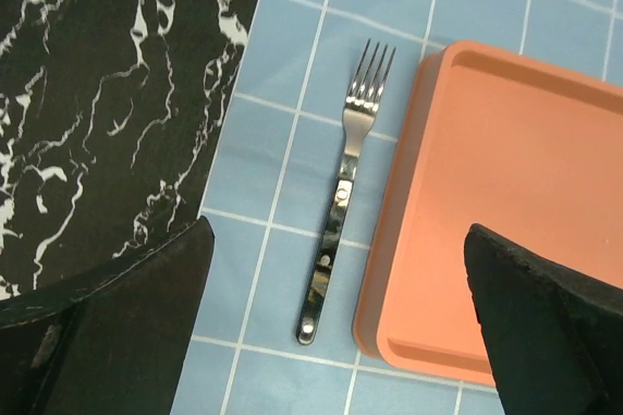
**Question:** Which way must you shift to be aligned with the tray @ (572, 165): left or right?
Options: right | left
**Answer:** right

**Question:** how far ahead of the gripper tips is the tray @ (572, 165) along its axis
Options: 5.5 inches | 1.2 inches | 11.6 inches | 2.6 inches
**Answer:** 5.5 inches

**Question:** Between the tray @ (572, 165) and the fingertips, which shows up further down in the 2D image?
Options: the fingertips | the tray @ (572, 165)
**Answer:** the fingertips

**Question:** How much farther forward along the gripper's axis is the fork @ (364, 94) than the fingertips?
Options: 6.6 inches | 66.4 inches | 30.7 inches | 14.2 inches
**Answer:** 6.6 inches

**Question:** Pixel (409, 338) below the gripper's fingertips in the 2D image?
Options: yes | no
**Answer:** yes

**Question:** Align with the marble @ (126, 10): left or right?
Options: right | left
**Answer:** left

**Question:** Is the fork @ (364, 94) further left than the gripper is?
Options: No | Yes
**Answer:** No

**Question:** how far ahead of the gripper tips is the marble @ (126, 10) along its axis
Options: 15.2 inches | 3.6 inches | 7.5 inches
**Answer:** 7.5 inches

